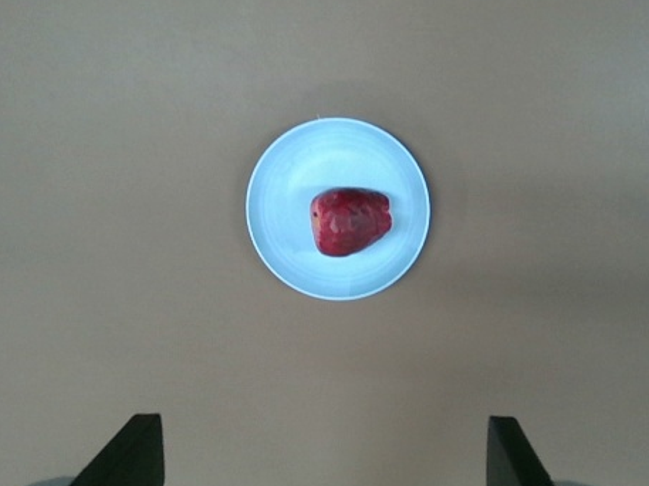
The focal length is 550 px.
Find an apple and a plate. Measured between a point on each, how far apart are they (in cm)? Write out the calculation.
Apple: pixel (350, 216), depth ≈ 54.8 cm
Plate: pixel (321, 155), depth ≈ 60.3 cm
Gap across the image ≈ 7.6 cm
Depth gap = 60.3 − 54.8 = 5.5 cm
Straight-line distance = √(gap across the image² + depth gap²) = √(7.6² + 5.5²) = 9.4 cm
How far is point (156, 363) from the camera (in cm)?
67.3
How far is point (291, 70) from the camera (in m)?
0.591
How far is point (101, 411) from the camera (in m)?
0.691
